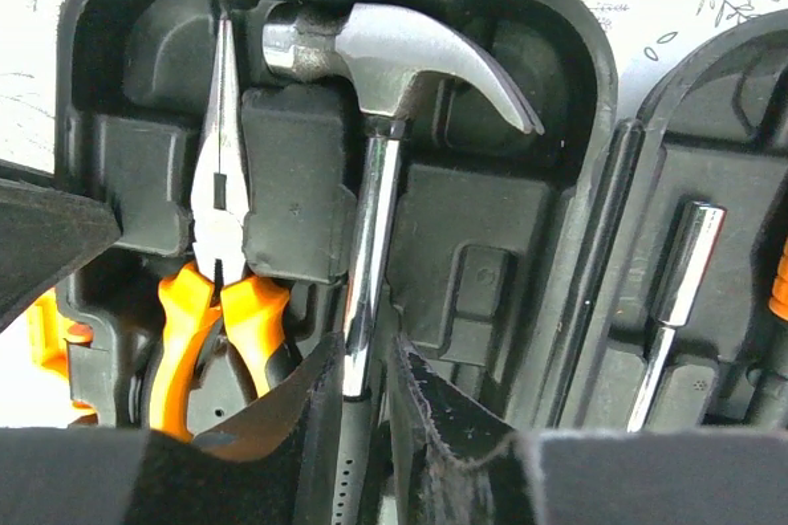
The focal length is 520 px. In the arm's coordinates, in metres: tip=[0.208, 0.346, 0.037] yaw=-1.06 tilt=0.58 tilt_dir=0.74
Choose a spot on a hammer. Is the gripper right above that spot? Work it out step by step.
Hammer: at (388, 48)
Where the gripper would land: (367, 341)
Offset right in the image ≈ 0.007 m
Offset up in the image ≈ 0.078 m
Image right, in the arm's axes = (cos(yaw), sin(yaw)) = (cos(-1.06), sin(-1.06)) = (0.489, -0.872)
Image up, in the arm's axes = (-sin(yaw), cos(yaw)) = (0.872, 0.489)
Move = offset right · image right + offset up · image up = 0.007 · (0.489, -0.872) + 0.078 · (0.872, 0.489) = (0.071, 0.032) m
Target = tip + move = (0.208, 0.346) + (0.071, 0.032) = (0.279, 0.378) m
Length of the move = √(0.071² + 0.032²) = 0.078 m
Lined up (within 0.02 m)? 0.078 ≥ 0.02, so no
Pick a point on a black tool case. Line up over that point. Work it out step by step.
Black tool case: at (529, 248)
Where the gripper would land: (367, 341)
Offset right in the image ≈ 0.044 m
Offset up in the image ≈ 0.029 m
Image right, in the arm's axes = (cos(yaw), sin(yaw)) = (cos(-1.06), sin(-1.06)) = (0.489, -0.872)
Image up, in the arm's axes = (-sin(yaw), cos(yaw)) = (0.872, 0.489)
Move = offset right · image right + offset up · image up = 0.044 · (0.489, -0.872) + 0.029 · (0.872, 0.489) = (0.047, -0.024) m
Target = tip + move = (0.208, 0.346) + (0.047, -0.024) = (0.255, 0.322) m
Length of the move = √(0.047² + (-0.024)²) = 0.053 m
Lined up before moving (within 0.02 m)? 0.053 ≥ 0.02, so no
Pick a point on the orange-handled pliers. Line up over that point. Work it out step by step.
Orange-handled pliers: at (250, 304)
Where the gripper would land: (367, 341)
Offset right in the image ≈ -0.037 m
Offset up in the image ≈ 0.008 m
Image right, in the arm's axes = (cos(yaw), sin(yaw)) = (cos(-1.06), sin(-1.06)) = (0.489, -0.872)
Image up, in the arm's axes = (-sin(yaw), cos(yaw)) = (0.872, 0.489)
Move = offset right · image right + offset up · image up = -0.037 · (0.489, -0.872) + 0.008 · (0.872, 0.489) = (-0.011, 0.036) m
Target = tip + move = (0.208, 0.346) + (-0.011, 0.036) = (0.197, 0.382) m
Length of the move = √((-0.011)² + 0.036²) = 0.038 m
Lined up before moving (within 0.02 m)? 0.038 ≥ 0.02, so no
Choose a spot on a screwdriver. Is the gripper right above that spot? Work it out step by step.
Screwdriver: at (701, 224)
Where the gripper would land: (367, 341)
Offset right in the image ≈ 0.088 m
Offset up in the image ≈ 0.036 m
Image right, in the arm's axes = (cos(yaw), sin(yaw)) = (cos(-1.06), sin(-1.06)) = (0.489, -0.872)
Image up, in the arm's axes = (-sin(yaw), cos(yaw)) = (0.872, 0.489)
Move = offset right · image right + offset up · image up = 0.088 · (0.489, -0.872) + 0.036 · (0.872, 0.489) = (0.074, -0.059) m
Target = tip + move = (0.208, 0.346) + (0.074, -0.059) = (0.282, 0.287) m
Length of the move = √(0.074² + (-0.059)²) = 0.095 m
Lined up (within 0.02 m)? 0.095 ≥ 0.02, so no
